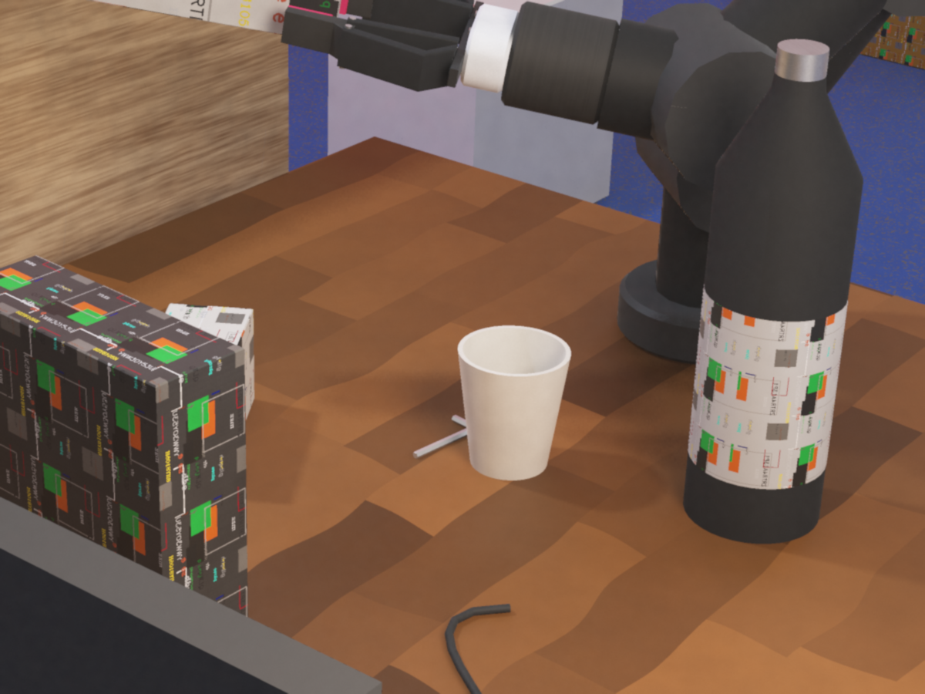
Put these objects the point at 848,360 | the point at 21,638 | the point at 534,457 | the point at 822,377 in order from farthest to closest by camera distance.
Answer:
the point at 848,360, the point at 534,457, the point at 822,377, the point at 21,638

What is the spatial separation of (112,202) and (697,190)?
60.9 cm

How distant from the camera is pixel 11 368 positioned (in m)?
1.076

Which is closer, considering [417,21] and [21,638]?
[21,638]

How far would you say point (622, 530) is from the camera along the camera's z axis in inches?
50.89

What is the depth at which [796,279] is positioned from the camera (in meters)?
1.203

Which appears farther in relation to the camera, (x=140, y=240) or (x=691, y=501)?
(x=140, y=240)

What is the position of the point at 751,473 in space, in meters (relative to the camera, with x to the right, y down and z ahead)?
(0.179, 0.078, 1.262)

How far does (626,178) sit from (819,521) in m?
2.226

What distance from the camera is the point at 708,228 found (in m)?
1.462

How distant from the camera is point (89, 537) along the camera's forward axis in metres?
1.078

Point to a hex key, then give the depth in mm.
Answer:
(444, 440), 1381 mm

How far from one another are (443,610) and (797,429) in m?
0.245

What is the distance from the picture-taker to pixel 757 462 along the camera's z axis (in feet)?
4.129

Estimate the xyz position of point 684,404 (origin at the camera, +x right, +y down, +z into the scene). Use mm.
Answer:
(158, 41, 1450)

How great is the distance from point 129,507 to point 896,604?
1.557 feet

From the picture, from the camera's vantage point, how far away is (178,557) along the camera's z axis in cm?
105.1

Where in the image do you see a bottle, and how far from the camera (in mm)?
(773, 311), 1213 mm

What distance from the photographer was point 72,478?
3.516ft
